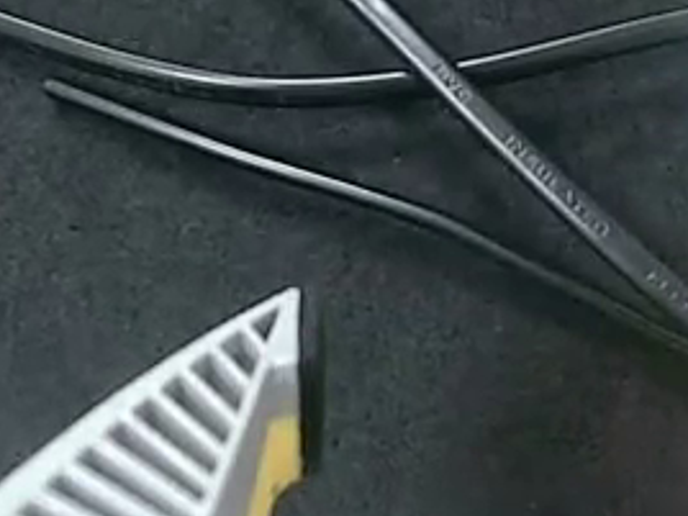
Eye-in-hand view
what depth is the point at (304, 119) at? About 0.178 m from the camera.
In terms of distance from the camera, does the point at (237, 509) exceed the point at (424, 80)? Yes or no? no
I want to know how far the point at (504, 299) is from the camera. Looks like 0.171 m.
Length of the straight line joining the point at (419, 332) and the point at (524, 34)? Somewhere around 0.049 m.
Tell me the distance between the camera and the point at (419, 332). About 0.171 m.
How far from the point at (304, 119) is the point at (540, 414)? Best guess: 0.056 m.
